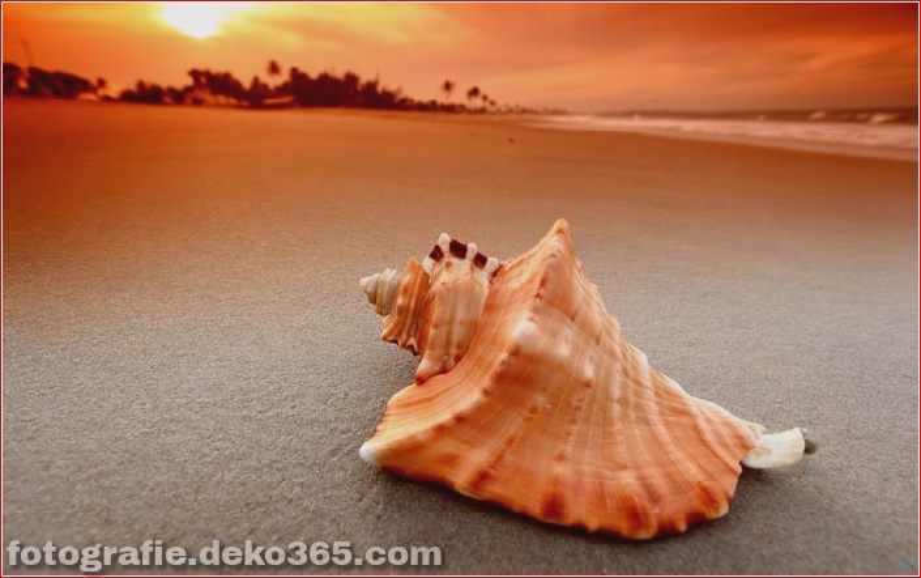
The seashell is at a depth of 19.1 centimetres.
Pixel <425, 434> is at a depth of 19.3 centimetres.
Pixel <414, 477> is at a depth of 19.6 centimetres.
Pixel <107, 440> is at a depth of 20.9 centimetres.
